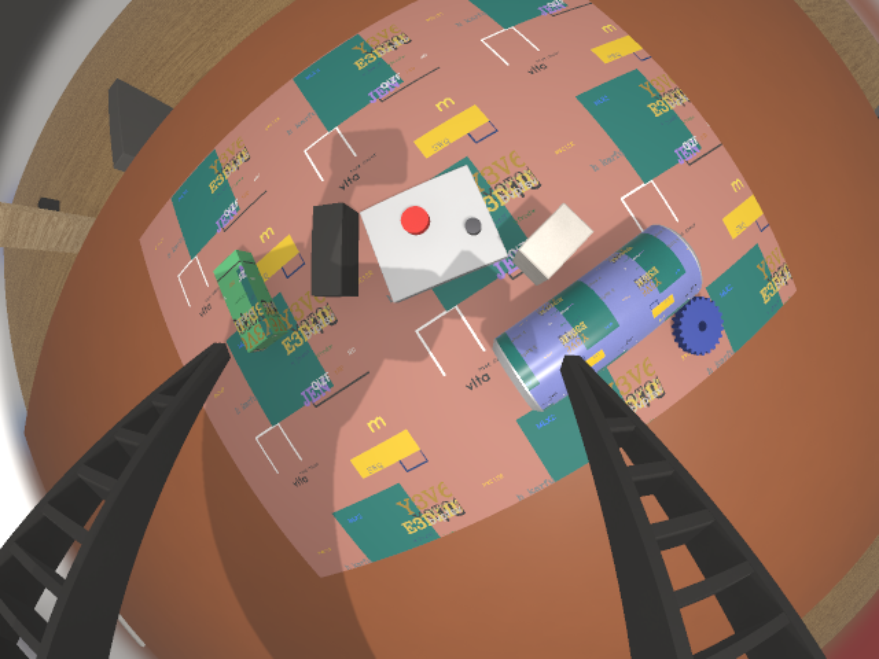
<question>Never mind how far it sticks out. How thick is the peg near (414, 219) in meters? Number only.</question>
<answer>0.02</answer>
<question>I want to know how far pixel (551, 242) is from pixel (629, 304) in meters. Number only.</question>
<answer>0.05</answer>
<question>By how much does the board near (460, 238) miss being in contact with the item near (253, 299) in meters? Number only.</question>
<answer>0.09</answer>
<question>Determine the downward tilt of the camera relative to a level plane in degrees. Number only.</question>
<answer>81</answer>
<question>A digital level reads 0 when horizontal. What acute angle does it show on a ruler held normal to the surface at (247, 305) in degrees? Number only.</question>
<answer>90</answer>
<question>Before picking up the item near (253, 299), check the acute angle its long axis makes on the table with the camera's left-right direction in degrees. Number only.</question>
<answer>59</answer>
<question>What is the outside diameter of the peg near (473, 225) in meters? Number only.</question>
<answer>0.01</answer>
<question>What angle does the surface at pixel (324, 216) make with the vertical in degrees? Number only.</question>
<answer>90</answer>
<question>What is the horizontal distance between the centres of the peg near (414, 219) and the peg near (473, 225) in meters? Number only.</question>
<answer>0.04</answer>
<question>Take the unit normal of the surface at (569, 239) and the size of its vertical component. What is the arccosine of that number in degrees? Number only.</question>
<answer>0</answer>
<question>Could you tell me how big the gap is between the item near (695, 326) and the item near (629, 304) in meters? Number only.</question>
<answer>0.01</answer>
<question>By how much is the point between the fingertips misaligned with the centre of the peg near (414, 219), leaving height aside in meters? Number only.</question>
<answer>0.07</answer>
